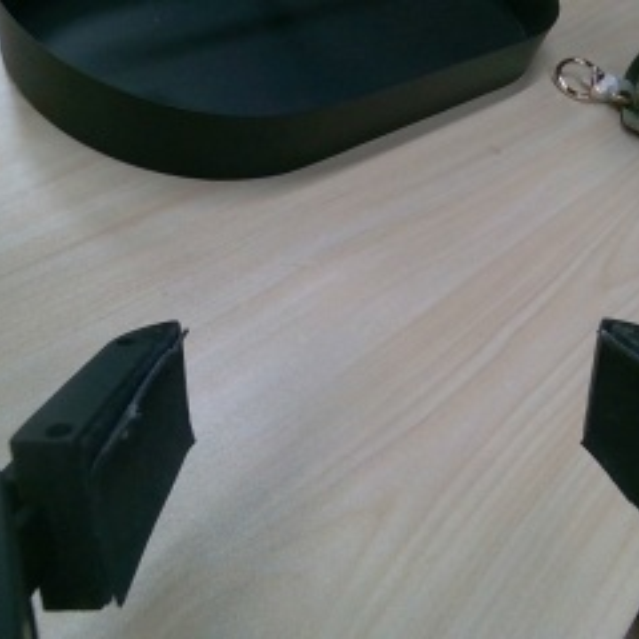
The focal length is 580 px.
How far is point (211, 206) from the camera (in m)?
0.205
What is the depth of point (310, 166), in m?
0.230
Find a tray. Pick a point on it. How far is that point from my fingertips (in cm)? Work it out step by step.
Where the fingertips would meet: pixel (382, 358), depth ≈ 11.4 cm
Tray: pixel (222, 89), depth ≈ 24.0 cm
Forward = object depth - fingertip depth = 24.0 - 11.4 = 12.6 cm
Right of the fingertips ≈ -5.6 cm
Down from the fingertips ≈ -10.4 cm
Total distance = sqrt(forward^2 + right^2 + down^2) = sqrt(12.6^2 + (-5.6)^2 + (-10.4)^2) = 17.3 cm
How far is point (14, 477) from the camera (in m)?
0.067
